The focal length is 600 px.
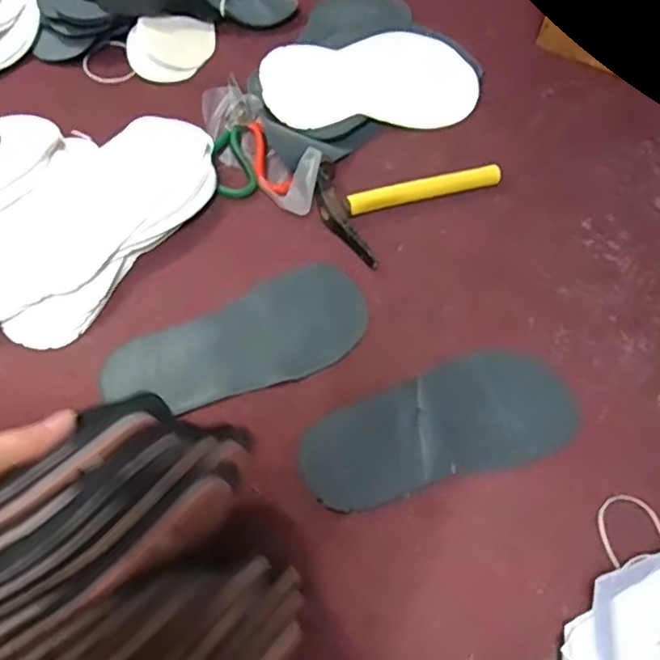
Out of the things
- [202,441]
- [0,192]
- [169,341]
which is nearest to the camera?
[202,441]

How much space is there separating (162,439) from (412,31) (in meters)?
0.576

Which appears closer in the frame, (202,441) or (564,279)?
(202,441)

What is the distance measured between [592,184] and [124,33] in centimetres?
57.4

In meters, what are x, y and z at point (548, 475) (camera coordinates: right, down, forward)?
(0.177, 0.118, 0.489)

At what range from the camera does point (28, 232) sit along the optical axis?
570 millimetres

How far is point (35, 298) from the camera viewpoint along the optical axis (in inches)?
21.16

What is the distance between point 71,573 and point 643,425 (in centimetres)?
45.6

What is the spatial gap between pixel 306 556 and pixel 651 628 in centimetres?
23.9

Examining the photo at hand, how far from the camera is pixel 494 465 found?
490 millimetres

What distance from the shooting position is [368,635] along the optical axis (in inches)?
17.01

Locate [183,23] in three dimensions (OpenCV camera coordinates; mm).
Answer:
(-179, -373, 735)

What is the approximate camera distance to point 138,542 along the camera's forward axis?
0.359 metres

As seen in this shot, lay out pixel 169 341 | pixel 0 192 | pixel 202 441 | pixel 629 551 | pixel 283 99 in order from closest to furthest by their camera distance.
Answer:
pixel 202 441 → pixel 629 551 → pixel 169 341 → pixel 0 192 → pixel 283 99

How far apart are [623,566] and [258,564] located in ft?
0.918

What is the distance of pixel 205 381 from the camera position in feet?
1.701

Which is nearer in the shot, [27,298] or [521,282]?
[27,298]

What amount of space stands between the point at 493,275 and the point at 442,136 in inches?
7.82

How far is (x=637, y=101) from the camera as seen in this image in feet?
2.372

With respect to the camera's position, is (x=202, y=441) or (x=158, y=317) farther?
(x=158, y=317)

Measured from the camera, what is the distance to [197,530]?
38.7cm

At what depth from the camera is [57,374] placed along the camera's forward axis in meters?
0.518

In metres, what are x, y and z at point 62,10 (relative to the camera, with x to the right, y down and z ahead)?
(-0.311, -0.372, 0.702)
